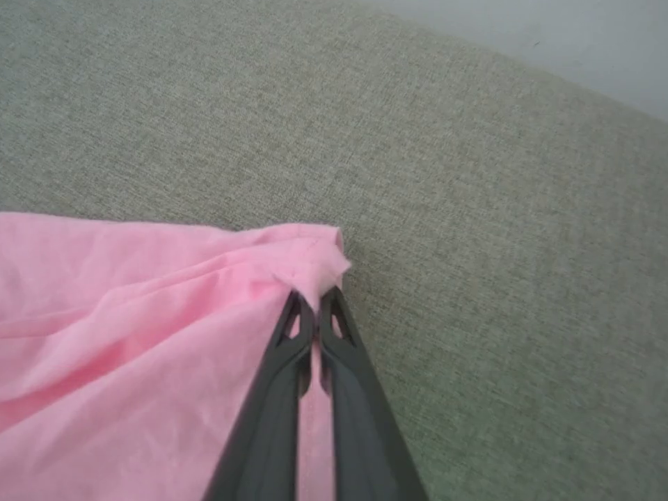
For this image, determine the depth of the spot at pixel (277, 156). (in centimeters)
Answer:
Maybe 14.8 centimeters.
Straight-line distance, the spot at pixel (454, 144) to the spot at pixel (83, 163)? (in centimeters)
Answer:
Roughly 16.3 centimeters in a straight line.
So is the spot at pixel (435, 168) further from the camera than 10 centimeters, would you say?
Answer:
Yep.
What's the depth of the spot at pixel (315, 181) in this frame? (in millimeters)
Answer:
About 145 millimeters from the camera.
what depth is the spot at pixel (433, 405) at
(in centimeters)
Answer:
Estimated at 11.9 centimeters.
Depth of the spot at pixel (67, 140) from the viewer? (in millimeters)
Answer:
It's about 144 millimeters away.
